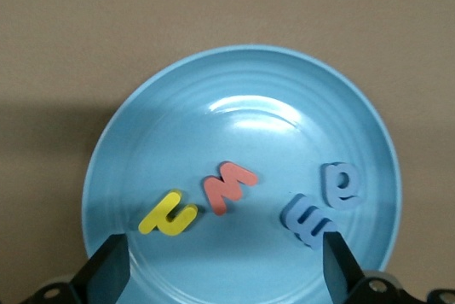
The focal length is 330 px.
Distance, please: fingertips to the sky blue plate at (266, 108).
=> The gap is 88 mm.
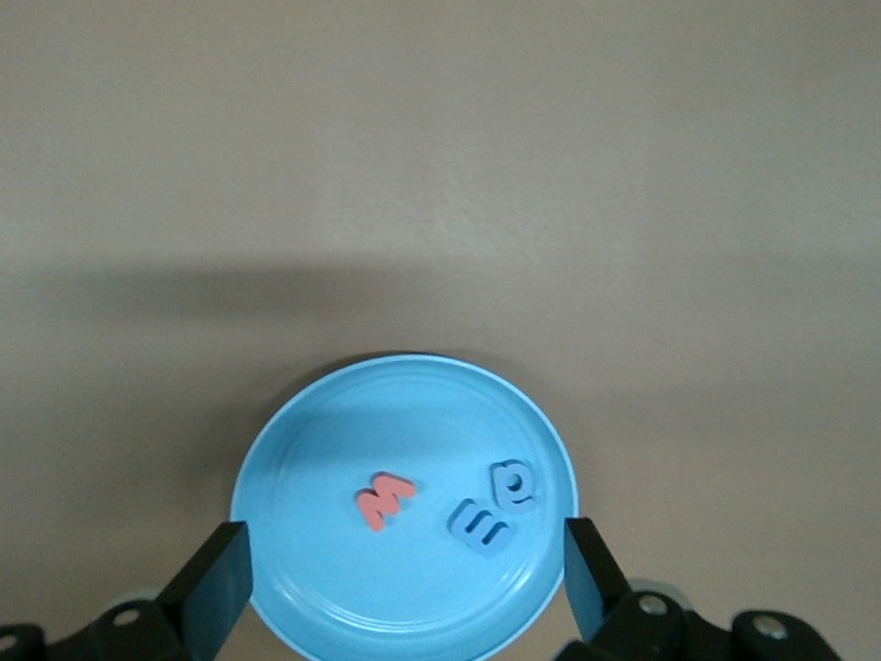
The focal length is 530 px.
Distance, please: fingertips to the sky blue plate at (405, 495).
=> The gap is 152 mm.
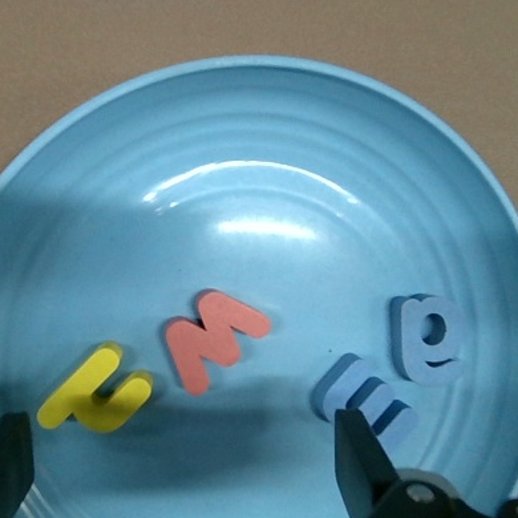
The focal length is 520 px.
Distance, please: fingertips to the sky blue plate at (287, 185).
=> The gap is 83 mm.
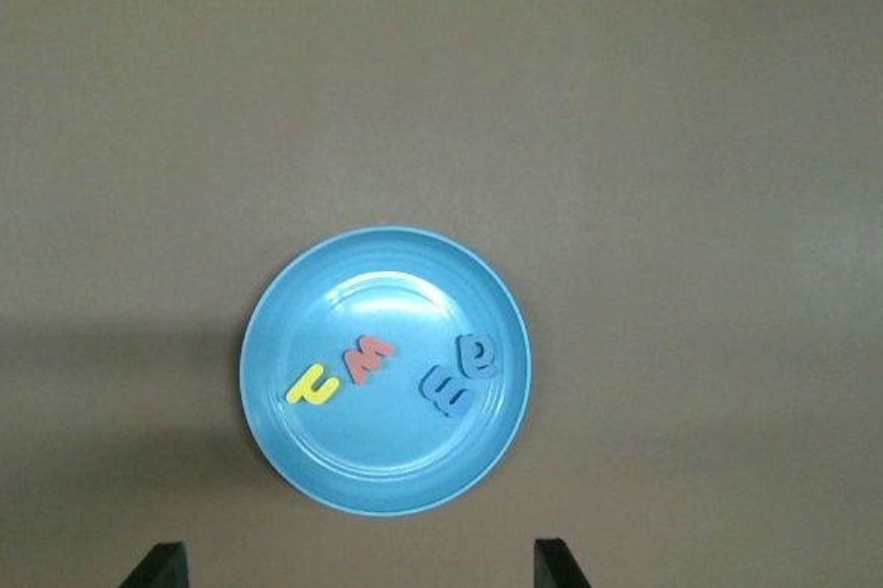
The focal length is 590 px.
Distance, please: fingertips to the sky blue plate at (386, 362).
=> The gap is 253 mm.
